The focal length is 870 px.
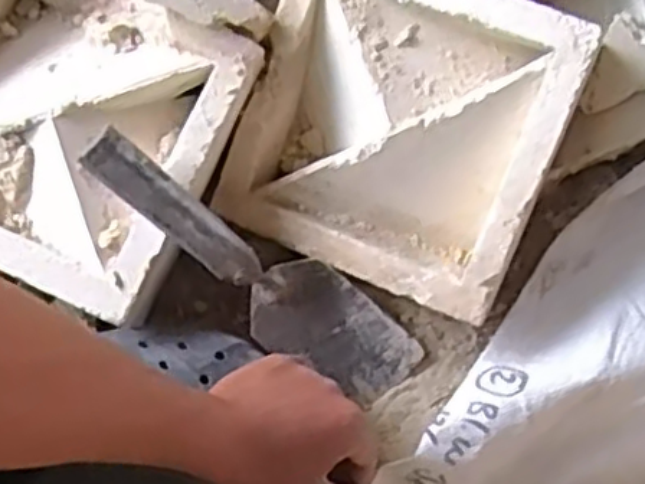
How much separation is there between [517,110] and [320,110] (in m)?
0.14

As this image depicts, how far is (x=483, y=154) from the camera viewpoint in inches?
22.13

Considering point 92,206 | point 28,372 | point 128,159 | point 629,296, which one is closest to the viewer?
point 28,372

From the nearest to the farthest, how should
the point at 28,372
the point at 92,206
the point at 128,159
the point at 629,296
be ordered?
1. the point at 28,372
2. the point at 128,159
3. the point at 92,206
4. the point at 629,296

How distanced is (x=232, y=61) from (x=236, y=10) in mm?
30

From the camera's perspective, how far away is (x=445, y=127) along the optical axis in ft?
1.81

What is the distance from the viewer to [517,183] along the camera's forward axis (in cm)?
53.5

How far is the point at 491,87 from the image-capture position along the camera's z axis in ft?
1.80

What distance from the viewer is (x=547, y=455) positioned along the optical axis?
567mm

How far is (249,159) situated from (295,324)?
11.4cm

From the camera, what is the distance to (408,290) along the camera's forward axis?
56.4cm

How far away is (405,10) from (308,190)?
0.13 metres

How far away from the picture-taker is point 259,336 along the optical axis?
571mm

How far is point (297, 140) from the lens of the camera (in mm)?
614

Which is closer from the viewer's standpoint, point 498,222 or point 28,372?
point 28,372

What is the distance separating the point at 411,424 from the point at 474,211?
0.496 feet

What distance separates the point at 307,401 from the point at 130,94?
21.9 cm

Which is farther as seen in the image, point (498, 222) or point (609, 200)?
point (609, 200)

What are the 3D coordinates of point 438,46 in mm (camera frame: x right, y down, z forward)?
(75, -127, 570)

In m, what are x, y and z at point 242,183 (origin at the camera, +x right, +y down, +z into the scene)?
(-0.054, -0.039, 0.584)

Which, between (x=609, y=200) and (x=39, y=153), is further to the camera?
(x=609, y=200)

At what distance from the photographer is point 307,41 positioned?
573mm

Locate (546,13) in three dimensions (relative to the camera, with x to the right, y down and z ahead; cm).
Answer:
(13.3, -13.6, 52.5)
